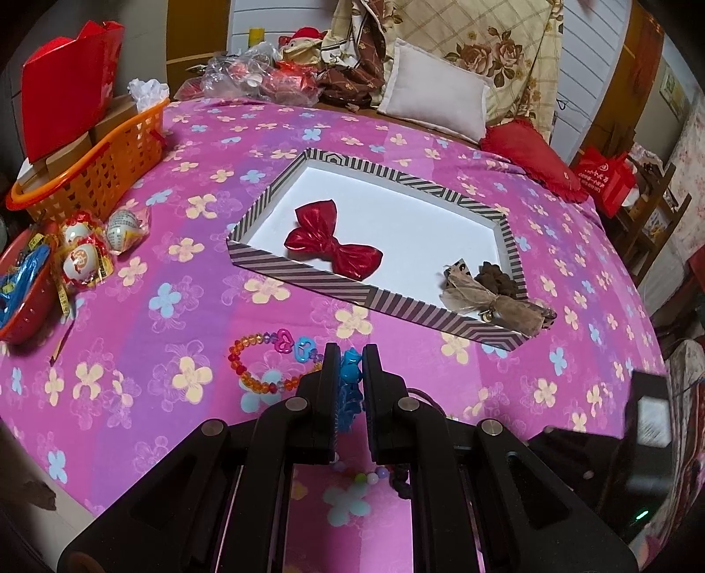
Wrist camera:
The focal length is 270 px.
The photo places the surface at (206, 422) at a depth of 0.066 m.
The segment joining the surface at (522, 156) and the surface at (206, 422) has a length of 0.968 m.
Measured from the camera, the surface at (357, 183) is 0.390 m away.
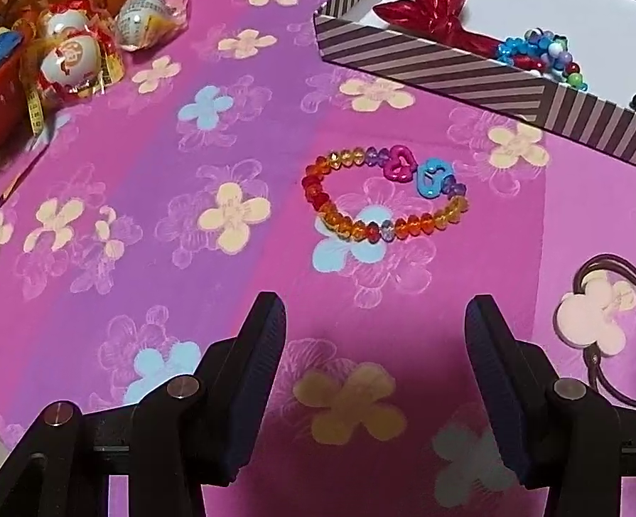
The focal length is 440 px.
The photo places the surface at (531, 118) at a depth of 0.215 m.
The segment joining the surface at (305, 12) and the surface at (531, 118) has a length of 0.198 m.
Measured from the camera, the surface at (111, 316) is 0.205 m away.
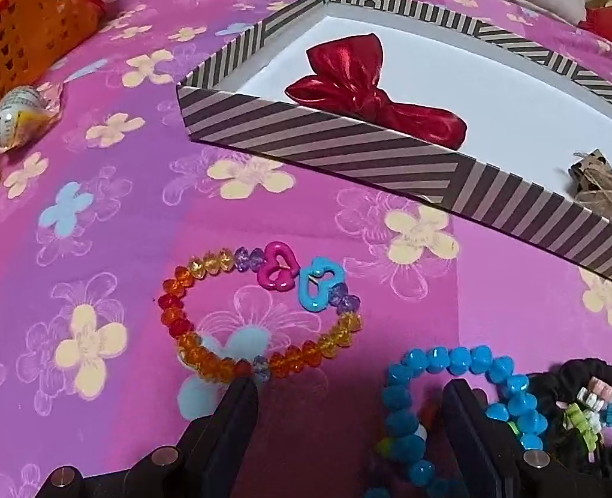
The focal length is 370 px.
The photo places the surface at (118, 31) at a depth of 0.342 m.
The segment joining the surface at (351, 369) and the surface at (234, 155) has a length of 0.129 m.
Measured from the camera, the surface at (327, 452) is 0.112 m away.
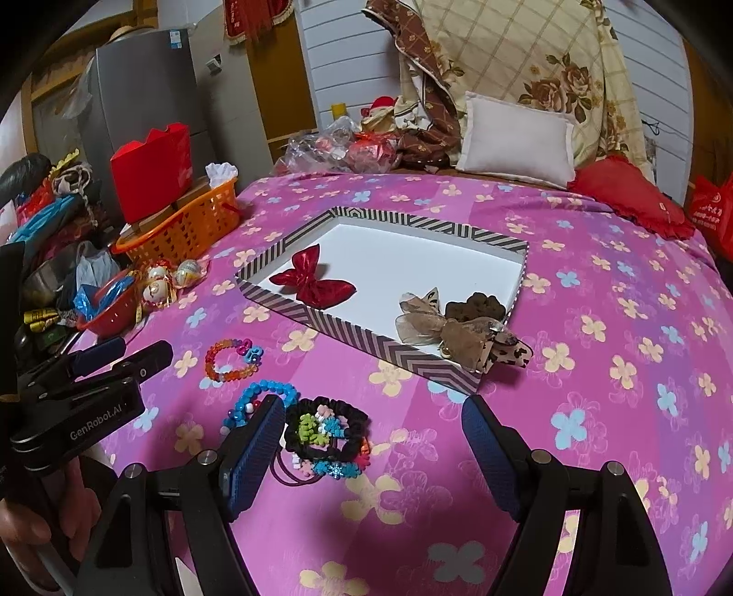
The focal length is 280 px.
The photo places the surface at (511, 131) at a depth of 0.691 m.
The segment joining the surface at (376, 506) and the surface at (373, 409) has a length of 0.082 m.
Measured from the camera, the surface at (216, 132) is 1.250 m away.
